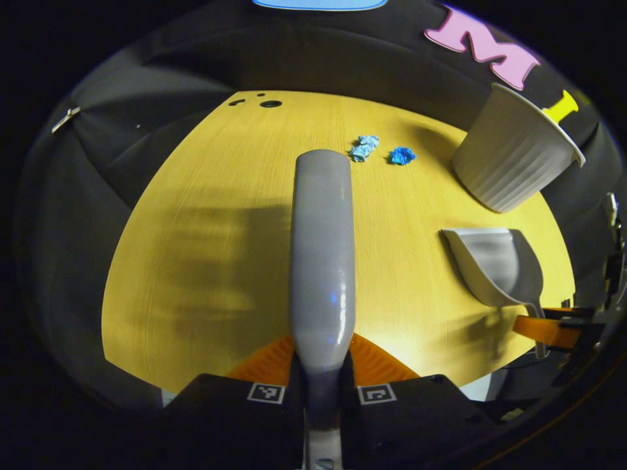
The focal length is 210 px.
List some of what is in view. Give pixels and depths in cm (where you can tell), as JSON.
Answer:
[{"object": "dustpan", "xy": [497, 264], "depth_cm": 23.9}, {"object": "bin", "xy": [510, 160]}, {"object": "broom", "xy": [322, 254], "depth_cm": 10.4}]

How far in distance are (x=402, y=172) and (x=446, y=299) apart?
0.820 ft

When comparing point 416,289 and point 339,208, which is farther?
point 416,289

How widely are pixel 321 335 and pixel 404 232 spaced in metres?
0.224

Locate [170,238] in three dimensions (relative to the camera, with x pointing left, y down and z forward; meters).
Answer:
(0.183, 0.004, 0.221)

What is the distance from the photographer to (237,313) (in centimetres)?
18.9

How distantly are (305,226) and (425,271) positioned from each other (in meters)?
0.207

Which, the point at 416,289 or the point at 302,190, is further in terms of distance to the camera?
the point at 416,289

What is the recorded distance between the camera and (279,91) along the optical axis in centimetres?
45.9

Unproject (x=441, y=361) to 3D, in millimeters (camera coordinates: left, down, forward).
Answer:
(-151, 173, 171)

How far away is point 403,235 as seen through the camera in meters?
0.265

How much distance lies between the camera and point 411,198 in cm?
30.3

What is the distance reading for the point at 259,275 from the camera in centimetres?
21.2

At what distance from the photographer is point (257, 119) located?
0.368 meters

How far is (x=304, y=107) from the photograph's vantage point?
1.349 feet

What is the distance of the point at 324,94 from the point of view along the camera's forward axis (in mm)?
467

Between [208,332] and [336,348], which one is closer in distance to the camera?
[336,348]

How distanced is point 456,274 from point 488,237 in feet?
0.391
